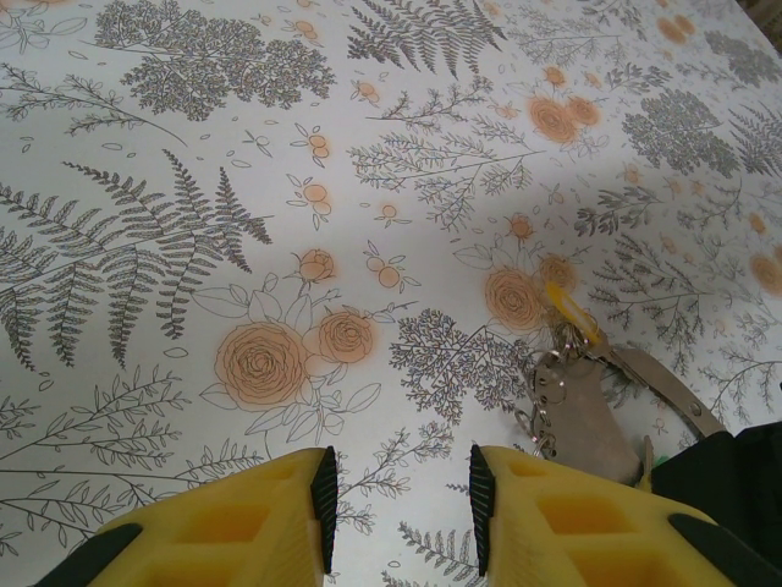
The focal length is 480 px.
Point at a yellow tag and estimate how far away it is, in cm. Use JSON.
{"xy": [577, 317], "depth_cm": 28.3}
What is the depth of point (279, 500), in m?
0.070
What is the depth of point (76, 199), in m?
0.212
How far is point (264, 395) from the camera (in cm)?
20.6
